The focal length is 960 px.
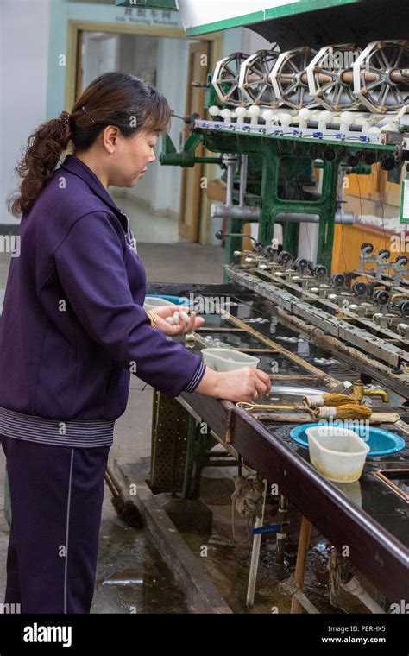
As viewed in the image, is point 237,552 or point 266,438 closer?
point 266,438

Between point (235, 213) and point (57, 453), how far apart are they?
2739mm

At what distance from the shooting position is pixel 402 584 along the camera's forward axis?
5.12 ft

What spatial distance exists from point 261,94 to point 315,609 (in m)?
2.28

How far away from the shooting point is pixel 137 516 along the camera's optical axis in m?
3.97

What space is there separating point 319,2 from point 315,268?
3.29ft

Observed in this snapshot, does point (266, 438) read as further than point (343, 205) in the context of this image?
No

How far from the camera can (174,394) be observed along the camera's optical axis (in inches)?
80.7

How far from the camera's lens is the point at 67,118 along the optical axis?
2.11 m

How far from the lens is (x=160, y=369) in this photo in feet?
6.63

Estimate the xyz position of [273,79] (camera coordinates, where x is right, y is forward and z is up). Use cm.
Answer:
(27, 381, 98)

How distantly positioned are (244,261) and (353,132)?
1.31 metres

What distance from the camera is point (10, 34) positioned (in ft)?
33.3

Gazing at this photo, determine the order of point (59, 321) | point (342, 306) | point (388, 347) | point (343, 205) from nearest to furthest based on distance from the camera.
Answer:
point (59, 321) < point (388, 347) < point (342, 306) < point (343, 205)

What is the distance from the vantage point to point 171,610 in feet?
10.8

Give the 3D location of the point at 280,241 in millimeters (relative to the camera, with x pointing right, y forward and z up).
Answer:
(656, 8336, 753)

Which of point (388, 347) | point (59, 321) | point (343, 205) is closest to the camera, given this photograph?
point (59, 321)

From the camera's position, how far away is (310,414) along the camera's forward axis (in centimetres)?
231

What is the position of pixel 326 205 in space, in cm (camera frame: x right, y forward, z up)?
(55, 436, 55)

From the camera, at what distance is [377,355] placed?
2809 millimetres

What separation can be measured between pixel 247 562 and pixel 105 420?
1734 mm

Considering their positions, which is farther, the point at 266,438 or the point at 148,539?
the point at 148,539

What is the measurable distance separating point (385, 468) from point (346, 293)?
1435 millimetres
